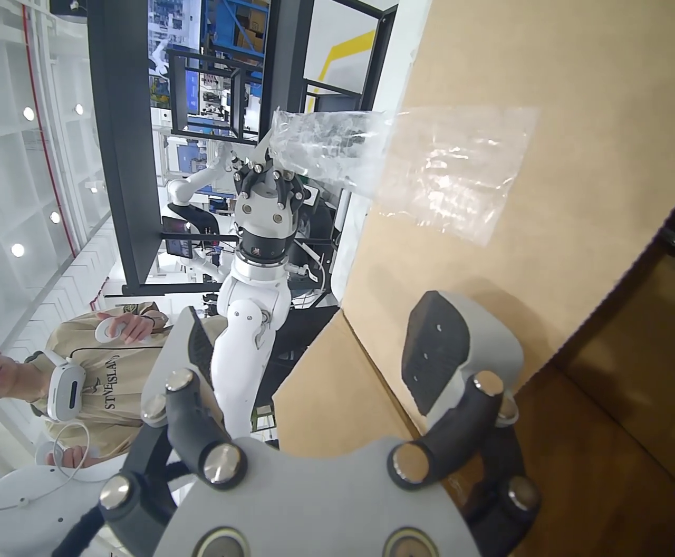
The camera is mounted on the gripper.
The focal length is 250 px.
The actual distance between the surface at (549, 435) and the surface at (414, 339) is close to 0.13 metres.
Comparing the surface at (208, 28) with the surface at (167, 472), the nearer to the camera is the surface at (167, 472).
Depth-wise, of the surface at (79, 437) and the surface at (195, 222), the nearer is the surface at (79, 437).
A straight line from the surface at (208, 28) to the surface at (463, 362) would be 3.01 metres long.
From the viewpoint of this photo, the surface at (463, 362) is 0.08 metres away.
In camera coordinates, the surface at (414, 339) has a depth of 0.09 metres.
From the lens, the surface at (549, 435) is about 0.14 metres away.
The real-world distance between the surface at (167, 472) and the surface at (79, 437) is approximately 0.82 metres.
